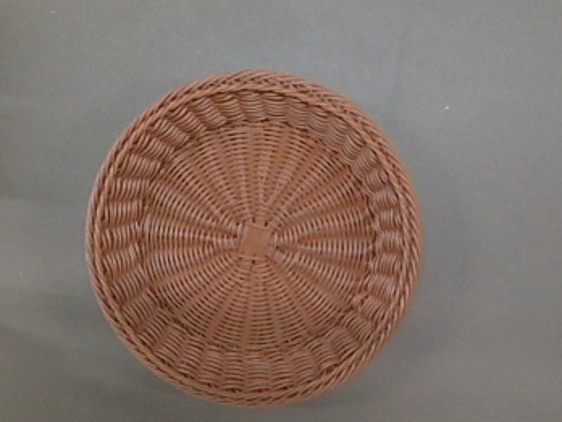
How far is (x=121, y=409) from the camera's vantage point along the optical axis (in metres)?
0.615

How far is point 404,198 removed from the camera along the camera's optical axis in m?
0.540

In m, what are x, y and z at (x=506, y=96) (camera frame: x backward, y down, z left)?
(-0.590, -0.106, -0.210)

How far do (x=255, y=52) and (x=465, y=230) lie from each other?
0.844 feet

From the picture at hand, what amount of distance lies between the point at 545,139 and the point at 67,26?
0.453 meters

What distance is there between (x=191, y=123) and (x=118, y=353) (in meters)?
0.234

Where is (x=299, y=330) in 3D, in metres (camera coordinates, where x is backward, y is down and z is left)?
(-0.594, 0.115, -0.018)

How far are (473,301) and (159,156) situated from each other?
0.330 metres

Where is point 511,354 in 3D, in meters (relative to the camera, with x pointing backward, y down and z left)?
(-0.604, 0.143, -0.230)

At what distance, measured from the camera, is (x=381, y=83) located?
592mm

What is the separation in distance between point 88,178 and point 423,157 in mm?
316

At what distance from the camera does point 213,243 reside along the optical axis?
1.948 ft

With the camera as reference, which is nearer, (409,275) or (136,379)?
(409,275)

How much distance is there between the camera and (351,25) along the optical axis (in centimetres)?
59.0

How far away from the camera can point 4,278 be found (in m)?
0.609

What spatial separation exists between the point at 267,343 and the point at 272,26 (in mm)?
293

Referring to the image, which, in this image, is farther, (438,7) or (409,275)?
(438,7)

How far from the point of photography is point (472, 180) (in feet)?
1.953

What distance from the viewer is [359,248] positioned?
23.19 inches

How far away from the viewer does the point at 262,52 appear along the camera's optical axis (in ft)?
1.944
